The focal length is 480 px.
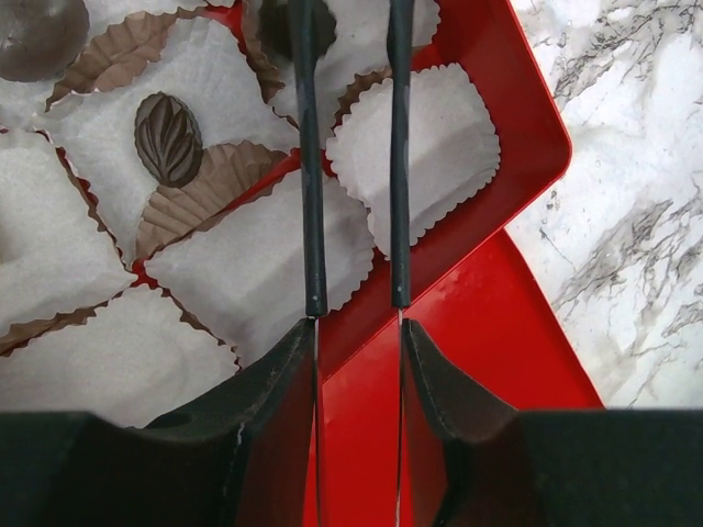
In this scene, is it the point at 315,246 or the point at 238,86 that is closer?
the point at 315,246

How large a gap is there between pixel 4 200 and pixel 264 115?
9.8 cm

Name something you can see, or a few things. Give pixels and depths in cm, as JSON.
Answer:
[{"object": "paper cups", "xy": [428, 121], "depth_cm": 22.7}, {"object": "dark round", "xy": [30, 35], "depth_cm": 16.0}, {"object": "red box", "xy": [527, 121], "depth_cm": 20.2}]

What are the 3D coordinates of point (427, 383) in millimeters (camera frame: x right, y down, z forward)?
(15, 23, 91)

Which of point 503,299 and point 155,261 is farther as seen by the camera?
point 503,299

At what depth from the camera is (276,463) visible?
8.0cm

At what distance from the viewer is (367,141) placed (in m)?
0.204

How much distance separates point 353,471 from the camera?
10.36 inches

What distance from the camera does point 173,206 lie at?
19.1 cm

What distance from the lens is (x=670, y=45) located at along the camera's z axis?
0.907ft

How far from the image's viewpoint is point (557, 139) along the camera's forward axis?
191 millimetres

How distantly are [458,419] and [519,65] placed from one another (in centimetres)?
15.9

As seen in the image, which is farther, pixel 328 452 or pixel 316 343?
pixel 328 452

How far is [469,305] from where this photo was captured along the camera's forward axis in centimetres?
26.6

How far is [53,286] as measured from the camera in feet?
0.597

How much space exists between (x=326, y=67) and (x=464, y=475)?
0.176 meters

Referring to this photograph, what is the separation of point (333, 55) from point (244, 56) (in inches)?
1.36

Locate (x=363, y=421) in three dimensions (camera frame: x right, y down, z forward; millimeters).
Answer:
(7, 86, 258)
